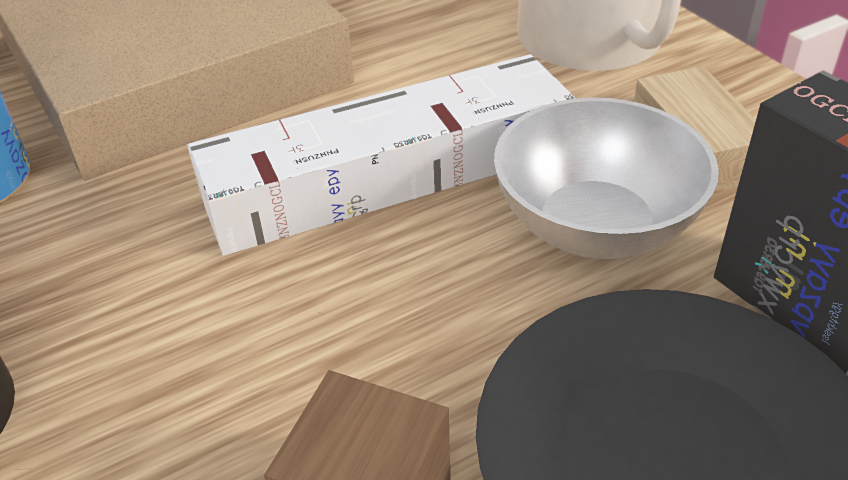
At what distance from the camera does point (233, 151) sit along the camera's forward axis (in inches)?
16.38

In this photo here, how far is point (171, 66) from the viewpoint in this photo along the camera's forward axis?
461 millimetres

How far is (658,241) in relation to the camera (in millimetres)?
373

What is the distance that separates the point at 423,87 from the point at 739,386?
214 mm

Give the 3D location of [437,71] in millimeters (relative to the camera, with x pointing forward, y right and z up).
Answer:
(528, 8, 102)

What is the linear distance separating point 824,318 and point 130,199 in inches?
13.01

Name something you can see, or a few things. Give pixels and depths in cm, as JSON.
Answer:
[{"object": "bowl", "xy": [604, 175], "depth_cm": 44.0}]

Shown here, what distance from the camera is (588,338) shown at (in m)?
0.355

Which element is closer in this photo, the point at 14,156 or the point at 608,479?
the point at 608,479

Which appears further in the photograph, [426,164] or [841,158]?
[426,164]

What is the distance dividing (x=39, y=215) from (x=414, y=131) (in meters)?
0.195

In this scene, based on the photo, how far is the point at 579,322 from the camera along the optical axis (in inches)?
14.08

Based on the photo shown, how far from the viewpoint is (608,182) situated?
0.439 meters

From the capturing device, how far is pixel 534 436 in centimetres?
32.4

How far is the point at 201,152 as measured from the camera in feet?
1.366

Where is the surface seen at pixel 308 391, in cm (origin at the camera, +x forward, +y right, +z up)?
(35.5, -4.7, -6.2)

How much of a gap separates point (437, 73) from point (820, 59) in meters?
1.464

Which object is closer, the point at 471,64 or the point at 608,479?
the point at 608,479
